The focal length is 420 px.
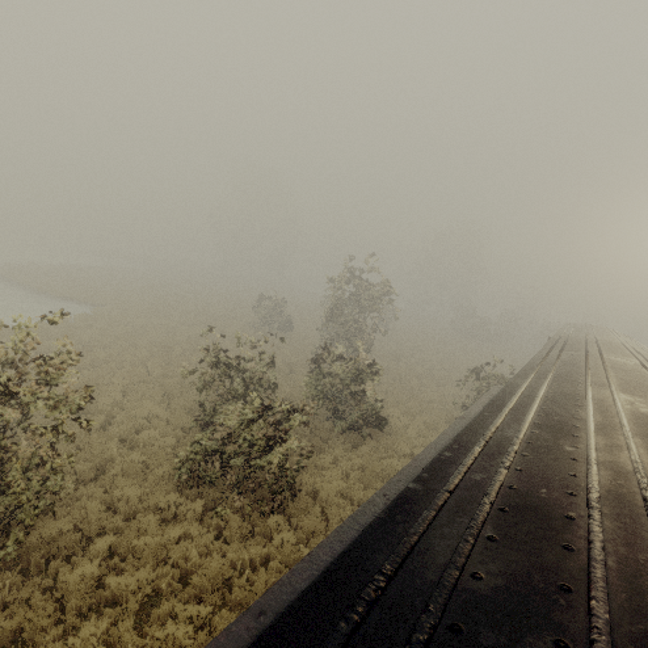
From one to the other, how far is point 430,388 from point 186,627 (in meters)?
19.1

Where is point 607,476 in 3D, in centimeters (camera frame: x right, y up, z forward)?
(196, -106, 272)

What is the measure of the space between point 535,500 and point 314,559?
1.41 meters

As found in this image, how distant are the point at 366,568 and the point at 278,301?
30146 millimetres

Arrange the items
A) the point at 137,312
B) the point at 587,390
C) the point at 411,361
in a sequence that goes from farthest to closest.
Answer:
1. the point at 411,361
2. the point at 137,312
3. the point at 587,390

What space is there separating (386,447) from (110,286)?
3274 centimetres

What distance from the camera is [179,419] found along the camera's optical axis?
14273 millimetres

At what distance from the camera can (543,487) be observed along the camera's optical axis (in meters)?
2.53

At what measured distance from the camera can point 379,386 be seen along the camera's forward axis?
74.2 ft

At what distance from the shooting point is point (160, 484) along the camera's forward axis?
10738 mm

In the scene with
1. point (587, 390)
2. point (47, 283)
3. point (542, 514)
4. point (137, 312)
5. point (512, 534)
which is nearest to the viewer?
point (512, 534)

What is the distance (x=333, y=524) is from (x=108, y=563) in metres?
4.92

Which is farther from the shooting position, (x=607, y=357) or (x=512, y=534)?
(x=607, y=357)

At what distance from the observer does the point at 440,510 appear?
2231mm

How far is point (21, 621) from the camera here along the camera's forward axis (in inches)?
252

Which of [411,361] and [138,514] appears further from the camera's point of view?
[411,361]

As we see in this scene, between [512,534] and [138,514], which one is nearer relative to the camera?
[512,534]

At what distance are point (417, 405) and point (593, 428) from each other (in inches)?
658

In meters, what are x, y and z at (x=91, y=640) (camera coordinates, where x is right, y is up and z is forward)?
(-3.53, -4.83, 6.24)

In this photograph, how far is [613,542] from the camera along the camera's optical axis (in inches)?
76.6
